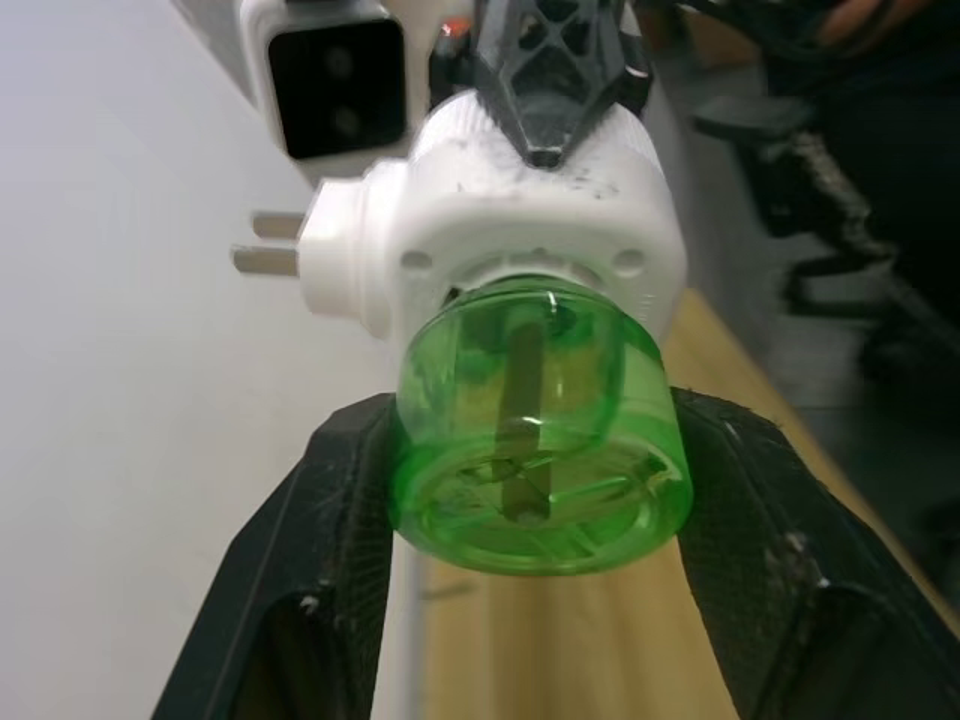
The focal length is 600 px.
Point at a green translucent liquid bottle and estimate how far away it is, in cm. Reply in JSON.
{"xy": [542, 465], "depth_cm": 7.5}
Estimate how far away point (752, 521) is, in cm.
6.7
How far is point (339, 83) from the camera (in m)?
0.165
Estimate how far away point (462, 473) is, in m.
0.076
